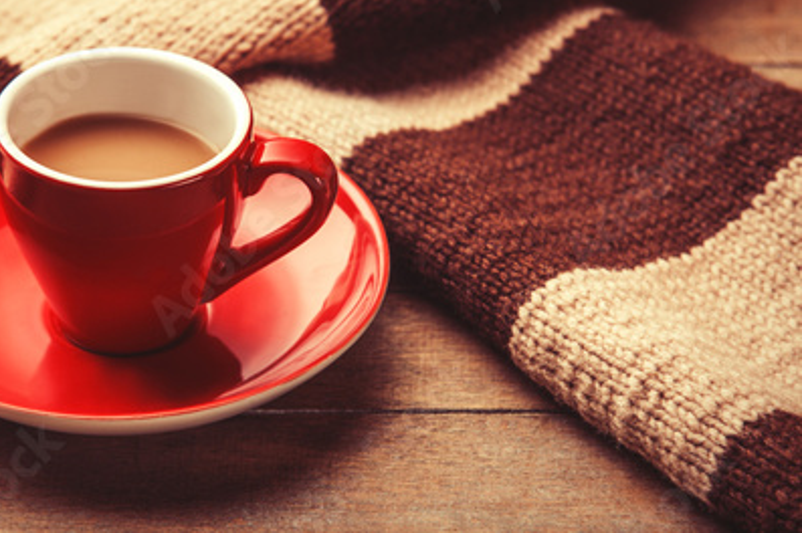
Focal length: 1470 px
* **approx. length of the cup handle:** 5cm
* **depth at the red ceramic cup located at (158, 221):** 35cm
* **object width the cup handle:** 2cm
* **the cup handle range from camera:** 37cm
